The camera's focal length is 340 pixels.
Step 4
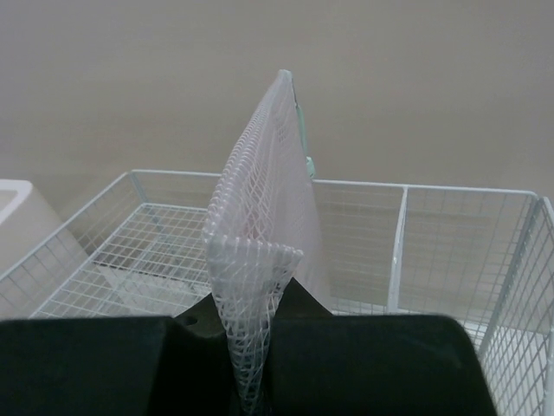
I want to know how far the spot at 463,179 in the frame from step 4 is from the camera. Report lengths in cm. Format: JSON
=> {"answer_cm": 32.1}
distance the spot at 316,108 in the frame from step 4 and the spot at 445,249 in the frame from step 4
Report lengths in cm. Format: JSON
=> {"answer_cm": 20.0}
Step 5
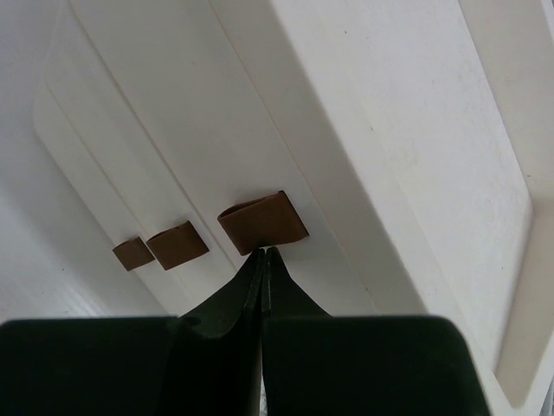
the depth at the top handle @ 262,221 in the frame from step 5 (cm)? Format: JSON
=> {"answer_cm": 13.3}
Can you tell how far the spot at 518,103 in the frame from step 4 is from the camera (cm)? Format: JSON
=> {"answer_cm": 26.3}
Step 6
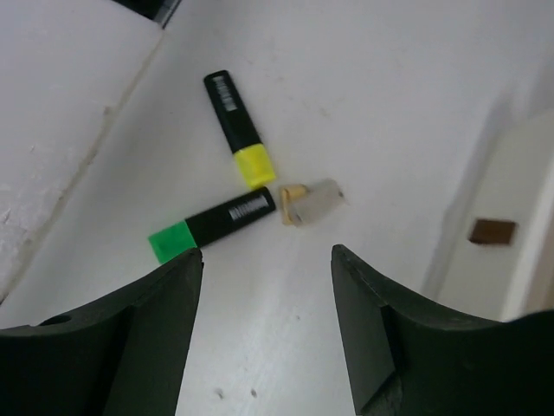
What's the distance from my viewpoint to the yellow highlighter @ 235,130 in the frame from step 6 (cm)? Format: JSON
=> {"answer_cm": 28.4}
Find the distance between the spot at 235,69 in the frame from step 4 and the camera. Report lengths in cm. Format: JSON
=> {"answer_cm": 32.7}
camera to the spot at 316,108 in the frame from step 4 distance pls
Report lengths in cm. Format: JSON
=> {"answer_cm": 32.5}
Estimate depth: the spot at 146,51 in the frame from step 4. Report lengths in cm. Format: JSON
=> {"answer_cm": 34.8}
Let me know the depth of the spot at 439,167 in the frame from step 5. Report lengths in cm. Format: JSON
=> {"answer_cm": 15.3}
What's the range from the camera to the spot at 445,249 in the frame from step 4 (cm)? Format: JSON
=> {"answer_cm": 36.0}
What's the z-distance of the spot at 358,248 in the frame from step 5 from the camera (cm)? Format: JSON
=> {"answer_cm": 11.8}
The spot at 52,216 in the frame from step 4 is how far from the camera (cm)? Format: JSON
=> {"answer_cm": 34.3}
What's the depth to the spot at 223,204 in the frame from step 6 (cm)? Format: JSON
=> {"answer_cm": 28.0}
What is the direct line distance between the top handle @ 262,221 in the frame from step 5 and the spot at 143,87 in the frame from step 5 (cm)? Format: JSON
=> {"answer_cm": 7.7}
